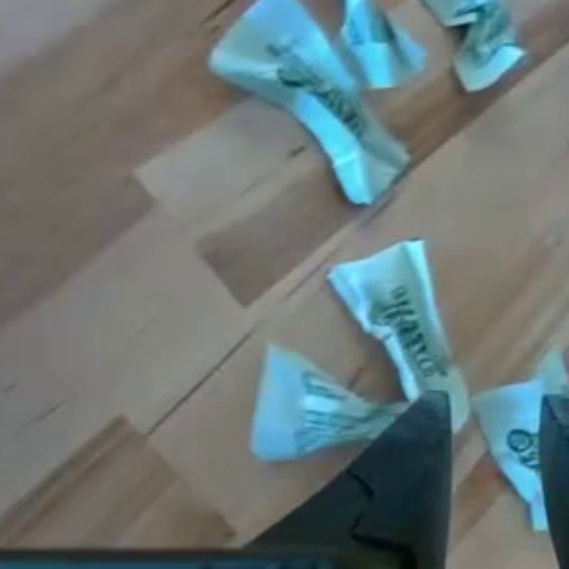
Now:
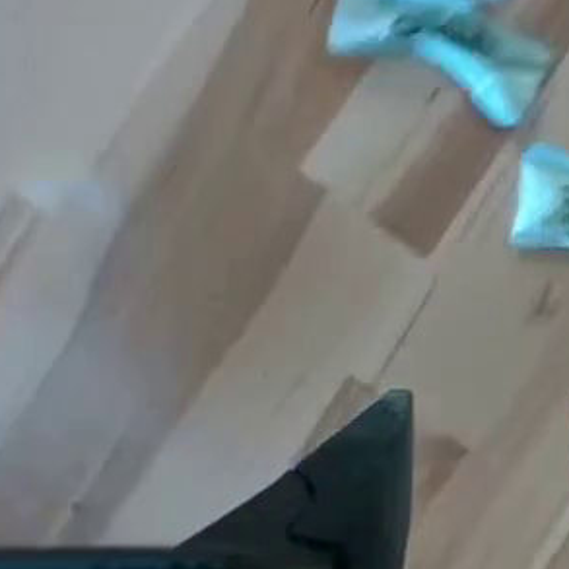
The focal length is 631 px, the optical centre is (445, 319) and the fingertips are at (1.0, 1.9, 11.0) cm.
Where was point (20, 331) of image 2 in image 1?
out of view
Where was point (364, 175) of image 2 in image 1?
[202, 203]
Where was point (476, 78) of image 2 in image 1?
[342, 150]
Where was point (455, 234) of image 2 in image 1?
[282, 291]
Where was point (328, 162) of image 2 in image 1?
[164, 178]
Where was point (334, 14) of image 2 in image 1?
[221, 40]
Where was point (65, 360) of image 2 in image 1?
out of view
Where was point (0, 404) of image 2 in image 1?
out of view
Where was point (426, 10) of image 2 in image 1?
[312, 72]
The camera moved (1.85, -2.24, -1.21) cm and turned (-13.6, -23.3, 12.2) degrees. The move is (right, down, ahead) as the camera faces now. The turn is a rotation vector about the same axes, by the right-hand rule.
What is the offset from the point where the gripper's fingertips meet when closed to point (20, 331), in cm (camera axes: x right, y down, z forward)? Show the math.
In image 1: out of view, so can't triangulate
Depth by eye: about 16.3 cm
Right of the camera = (x - centre x) * depth / focal length = (20 - 445) * 16.3 / 631 = -11.0 cm
Down from the camera = (y - centre y) * depth / focal length = (331 - 319) * 16.3 / 631 = 0.3 cm
Offset = (right, down, depth) - fingertips = (-11.0, 0.3, 16.3) - (1.0, 1.9, 11.0) = (-12.0, -1.6, 5.3) cm
Between the fingers? no
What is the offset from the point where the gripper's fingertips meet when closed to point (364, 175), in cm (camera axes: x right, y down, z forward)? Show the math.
In image 1: (202, 203)
Lens distortion: small
Corrected for the turn = (202, 203) rotated by (13.6, 23.3, -12.2) degrees = (428, 81)
Shift in y = 81 - 175 = -94 px
Pixels from centre = 81 - 319 = -238 px
Depth = (focal length * move down - pixels from centre * move ahead) / shift = (631 * (-2.24) - (-238) * (-1.21)) / (-94) = (-1413.44 - 287.98) / (-94) = -1701.42 / (-94) = 18.1 cm
Right of the camera = (x - centre x) * depth / focal length = (364 - 445) * 18.1 / 631 = -2.3 cm
Down from the camera = (y - centre y) * depth / focal length = (175 - 319) * 18.1 / 631 = -4.1 cm
Offset = (right, down, depth) - fingertips = (-2.3, -4.1, 18.1) - (1.0, 1.9, 11.0) = (-3.3, -6.0, 7.1) cm
Between the fingers? no
